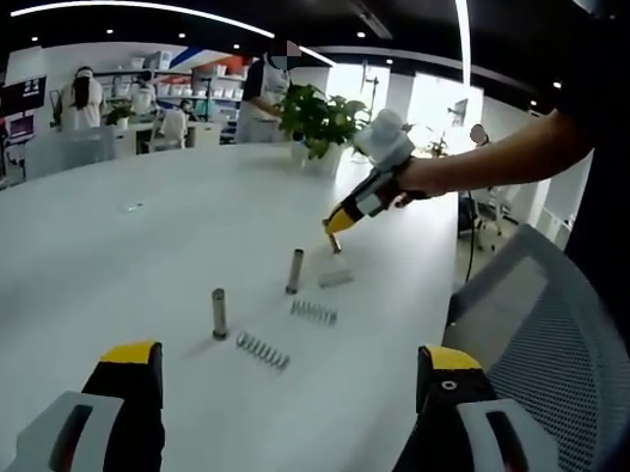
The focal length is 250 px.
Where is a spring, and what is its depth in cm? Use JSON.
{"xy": [318, 313], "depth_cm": 27.9}
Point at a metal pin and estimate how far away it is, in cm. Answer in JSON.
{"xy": [292, 287], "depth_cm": 30.6}
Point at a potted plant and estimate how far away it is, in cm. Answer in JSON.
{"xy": [318, 122], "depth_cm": 80.6}
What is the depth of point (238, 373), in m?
0.19
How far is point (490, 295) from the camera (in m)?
0.28
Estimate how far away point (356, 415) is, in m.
0.17
